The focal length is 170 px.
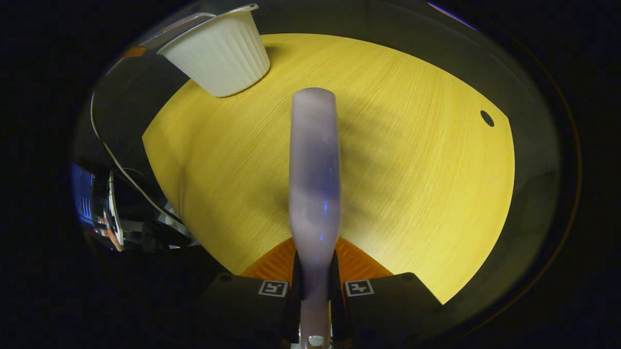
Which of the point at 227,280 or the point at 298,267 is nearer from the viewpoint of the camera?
the point at 227,280

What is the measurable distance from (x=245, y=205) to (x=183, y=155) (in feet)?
0.545

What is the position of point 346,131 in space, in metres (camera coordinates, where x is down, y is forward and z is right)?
(-0.057, 0.181, 0.042)

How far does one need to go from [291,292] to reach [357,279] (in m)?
0.039

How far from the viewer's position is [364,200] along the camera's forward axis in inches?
6.32

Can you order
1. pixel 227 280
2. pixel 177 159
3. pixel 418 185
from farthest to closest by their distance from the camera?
1. pixel 177 159
2. pixel 418 185
3. pixel 227 280

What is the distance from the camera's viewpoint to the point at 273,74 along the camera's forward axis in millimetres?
223

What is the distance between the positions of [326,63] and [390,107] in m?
0.141

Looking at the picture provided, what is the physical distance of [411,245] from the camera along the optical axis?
0.140 metres

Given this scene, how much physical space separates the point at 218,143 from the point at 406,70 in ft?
1.101

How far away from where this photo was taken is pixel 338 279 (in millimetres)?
76

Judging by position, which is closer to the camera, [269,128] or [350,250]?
[350,250]

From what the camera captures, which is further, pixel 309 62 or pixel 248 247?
pixel 309 62

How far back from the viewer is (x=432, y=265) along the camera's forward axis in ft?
0.416

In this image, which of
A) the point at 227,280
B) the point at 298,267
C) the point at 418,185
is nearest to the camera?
the point at 227,280

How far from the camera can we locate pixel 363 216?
0.517ft

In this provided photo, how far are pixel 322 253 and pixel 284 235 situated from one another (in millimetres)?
77

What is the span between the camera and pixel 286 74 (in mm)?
219

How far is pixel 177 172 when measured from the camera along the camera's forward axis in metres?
0.212

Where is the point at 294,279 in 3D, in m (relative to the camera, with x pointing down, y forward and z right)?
(0.071, 0.077, -0.010)

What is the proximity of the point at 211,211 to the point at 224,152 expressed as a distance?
0.305 feet

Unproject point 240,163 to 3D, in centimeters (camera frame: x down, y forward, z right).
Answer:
(-1.6, 19.1, -8.8)

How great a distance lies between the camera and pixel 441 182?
0.475ft
